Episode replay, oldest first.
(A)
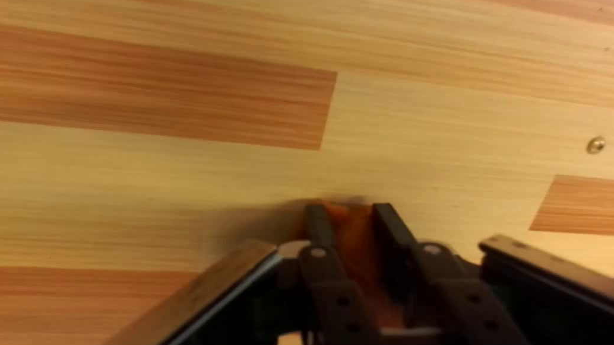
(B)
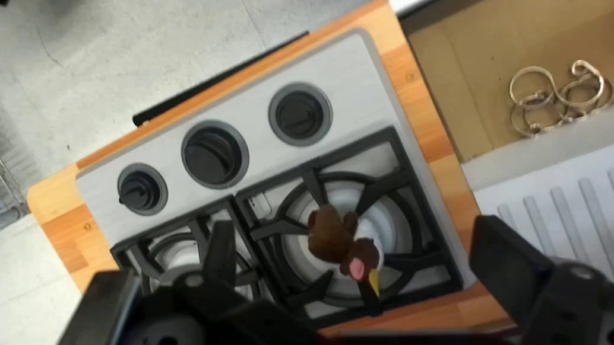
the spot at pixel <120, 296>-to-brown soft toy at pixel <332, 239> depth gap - 21.0 centimeters
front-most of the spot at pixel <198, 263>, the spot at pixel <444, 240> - The spot at pixel <444, 240>
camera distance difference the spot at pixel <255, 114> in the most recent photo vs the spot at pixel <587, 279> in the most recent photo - 23.0 centimeters
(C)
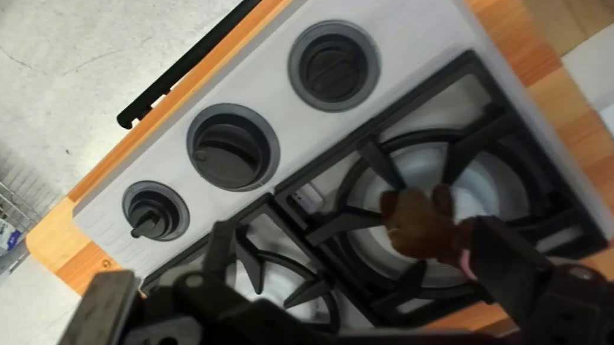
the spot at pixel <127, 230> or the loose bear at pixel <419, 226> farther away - The spot at pixel <127, 230>
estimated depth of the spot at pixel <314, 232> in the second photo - 31.7 centimeters
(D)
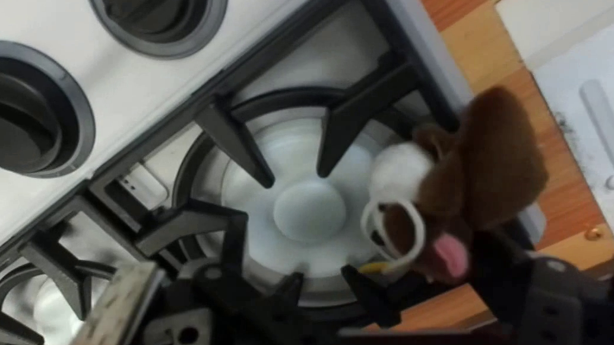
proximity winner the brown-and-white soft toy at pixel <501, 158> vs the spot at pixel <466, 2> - The brown-and-white soft toy at pixel <501, 158>
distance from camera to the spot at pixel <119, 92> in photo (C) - 92.9 centimeters
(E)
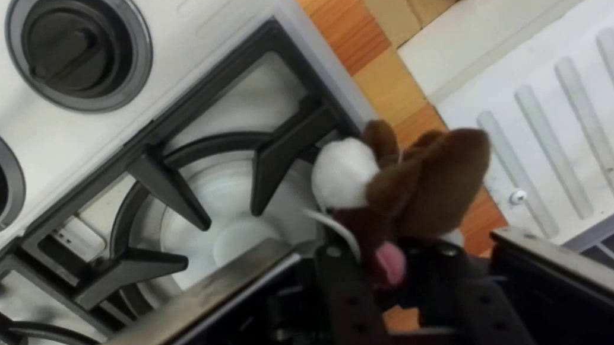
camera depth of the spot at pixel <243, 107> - 16.8 centimeters
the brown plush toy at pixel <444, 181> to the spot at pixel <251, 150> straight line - 7.3 centimeters
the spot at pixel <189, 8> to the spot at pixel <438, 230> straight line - 11.3 centimeters
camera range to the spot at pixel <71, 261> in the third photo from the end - 36.5 centimeters
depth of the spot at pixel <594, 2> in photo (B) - 36.8 centimeters
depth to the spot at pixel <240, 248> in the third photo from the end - 28.5 centimeters
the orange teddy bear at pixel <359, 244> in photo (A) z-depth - 13.7 centimeters
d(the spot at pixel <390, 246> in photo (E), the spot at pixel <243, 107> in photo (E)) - 7.8 centimeters
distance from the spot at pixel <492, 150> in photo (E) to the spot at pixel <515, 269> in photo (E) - 9.6 centimeters
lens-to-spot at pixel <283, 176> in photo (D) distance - 17.8 centimeters
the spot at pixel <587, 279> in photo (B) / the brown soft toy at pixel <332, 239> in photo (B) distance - 20.3 centimeters
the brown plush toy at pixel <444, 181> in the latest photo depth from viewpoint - 13.3 centimeters
